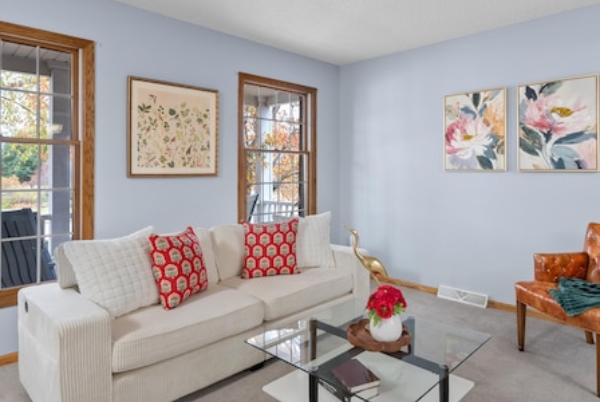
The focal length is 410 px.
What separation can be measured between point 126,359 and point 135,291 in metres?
0.42

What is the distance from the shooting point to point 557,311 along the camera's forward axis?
2535 mm

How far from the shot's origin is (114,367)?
2058 millimetres

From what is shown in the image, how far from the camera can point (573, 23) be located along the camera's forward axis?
10.5 ft

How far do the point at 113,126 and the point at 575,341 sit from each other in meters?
3.86

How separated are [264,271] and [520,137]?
98.3 inches

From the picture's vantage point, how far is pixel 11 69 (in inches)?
115

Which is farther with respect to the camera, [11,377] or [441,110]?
[441,110]

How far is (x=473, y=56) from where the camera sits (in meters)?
3.82

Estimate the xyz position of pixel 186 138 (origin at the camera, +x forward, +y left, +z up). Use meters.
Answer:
(3.68, 1.00, 0.56)

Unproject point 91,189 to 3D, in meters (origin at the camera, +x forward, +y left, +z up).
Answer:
(3.17, 1.56, 0.09)

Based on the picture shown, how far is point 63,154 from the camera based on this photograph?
317 cm

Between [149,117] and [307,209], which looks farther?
[307,209]

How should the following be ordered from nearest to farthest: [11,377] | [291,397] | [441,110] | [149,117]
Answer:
[291,397]
[11,377]
[149,117]
[441,110]

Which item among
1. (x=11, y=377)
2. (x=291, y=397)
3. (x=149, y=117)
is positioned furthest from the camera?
(x=149, y=117)

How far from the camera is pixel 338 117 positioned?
510cm

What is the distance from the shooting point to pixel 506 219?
12.1 feet

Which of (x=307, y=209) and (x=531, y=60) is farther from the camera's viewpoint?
(x=307, y=209)

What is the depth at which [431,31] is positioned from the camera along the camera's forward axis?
374cm

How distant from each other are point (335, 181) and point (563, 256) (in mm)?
2697

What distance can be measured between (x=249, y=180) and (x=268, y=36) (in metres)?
1.45

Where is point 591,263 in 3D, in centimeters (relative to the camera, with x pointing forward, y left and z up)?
(294, -212, -45)

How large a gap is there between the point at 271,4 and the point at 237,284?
2155 millimetres
